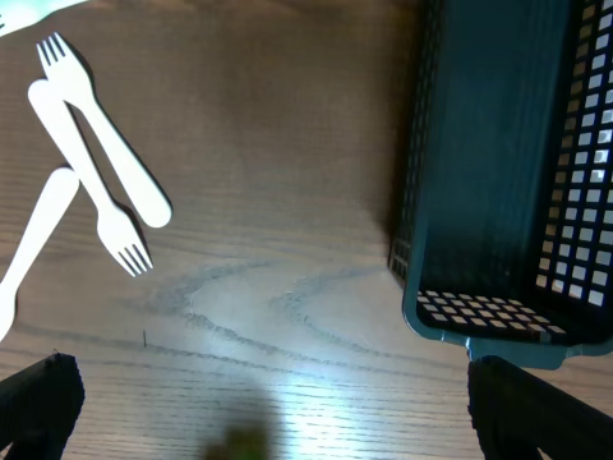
* **foreground pick, the point at 452,22 vs the point at 226,245:** the point at 452,22
* **the point at 316,109 depth value:** 30.7 cm
* **camera range to the point at 280,185:** 31.1 cm
* **the point at 480,50 camera range:** 31.1 cm
* **range to the point at 111,30:** 28.9 cm
* **distance from camera to the point at 415,214:** 23.4 cm
